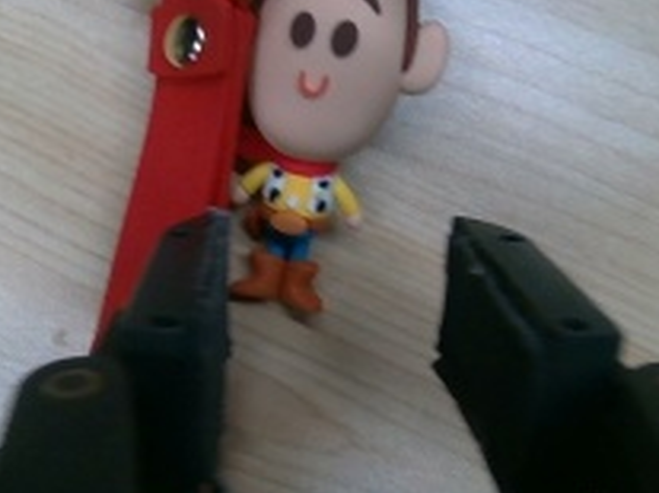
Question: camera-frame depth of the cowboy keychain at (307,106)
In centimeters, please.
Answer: It's roughly 10.4 cm from the lens.

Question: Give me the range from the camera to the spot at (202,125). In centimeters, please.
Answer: Maybe 10.6 cm.

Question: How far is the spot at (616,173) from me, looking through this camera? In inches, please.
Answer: I'd say 5.4 in.

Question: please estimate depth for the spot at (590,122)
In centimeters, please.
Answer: I'd estimate 13.5 cm.

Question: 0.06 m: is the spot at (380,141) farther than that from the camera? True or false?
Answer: true

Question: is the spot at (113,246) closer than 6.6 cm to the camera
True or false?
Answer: false

